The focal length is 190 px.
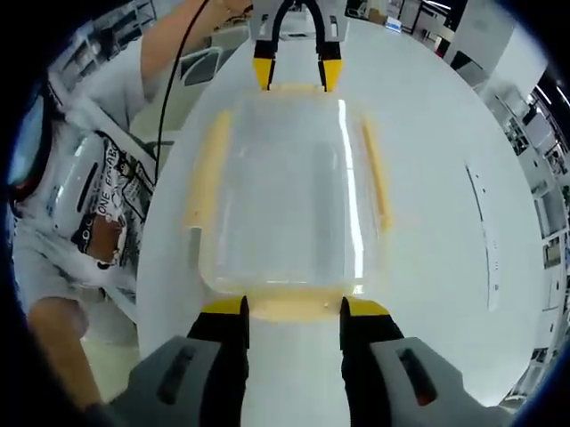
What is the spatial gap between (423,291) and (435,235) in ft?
0.264

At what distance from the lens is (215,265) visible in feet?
0.603

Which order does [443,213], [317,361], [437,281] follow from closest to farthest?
1. [317,361]
2. [437,281]
3. [443,213]

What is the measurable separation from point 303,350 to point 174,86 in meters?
1.188

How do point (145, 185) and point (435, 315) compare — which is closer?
point (435, 315)

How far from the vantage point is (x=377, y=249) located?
0.650 feet

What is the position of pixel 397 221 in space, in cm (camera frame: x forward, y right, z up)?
(21.3, 12.9, -0.7)

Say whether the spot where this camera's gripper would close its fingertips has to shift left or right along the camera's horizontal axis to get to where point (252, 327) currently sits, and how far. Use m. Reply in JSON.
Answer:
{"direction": "left", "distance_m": 0.056}

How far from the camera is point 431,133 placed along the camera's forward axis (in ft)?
0.916

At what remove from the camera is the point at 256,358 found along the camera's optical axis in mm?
156

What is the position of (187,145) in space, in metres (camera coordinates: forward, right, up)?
(0.250, -0.172, 0.113)

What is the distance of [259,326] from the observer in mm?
170

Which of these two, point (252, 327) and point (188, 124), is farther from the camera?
point (188, 124)

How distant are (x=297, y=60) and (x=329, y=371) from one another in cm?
59.8

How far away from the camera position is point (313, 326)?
171 millimetres

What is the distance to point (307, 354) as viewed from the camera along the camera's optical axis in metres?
0.160

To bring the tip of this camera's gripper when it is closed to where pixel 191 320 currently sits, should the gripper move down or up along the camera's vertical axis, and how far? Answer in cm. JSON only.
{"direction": "down", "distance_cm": 6.5}

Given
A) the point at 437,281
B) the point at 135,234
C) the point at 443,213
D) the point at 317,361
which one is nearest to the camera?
the point at 317,361

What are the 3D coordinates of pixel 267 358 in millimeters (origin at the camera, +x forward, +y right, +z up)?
(157, -30, -152)

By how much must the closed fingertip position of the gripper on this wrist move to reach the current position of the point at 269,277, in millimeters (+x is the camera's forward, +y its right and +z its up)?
(54, -37, -7)

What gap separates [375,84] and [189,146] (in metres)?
0.411

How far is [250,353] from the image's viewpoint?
0.158m

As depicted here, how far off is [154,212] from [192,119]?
0.593 ft

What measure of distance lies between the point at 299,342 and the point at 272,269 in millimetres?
85

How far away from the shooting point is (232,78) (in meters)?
0.320

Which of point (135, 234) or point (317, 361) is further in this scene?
point (135, 234)

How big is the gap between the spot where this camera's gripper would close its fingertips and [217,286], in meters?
0.109
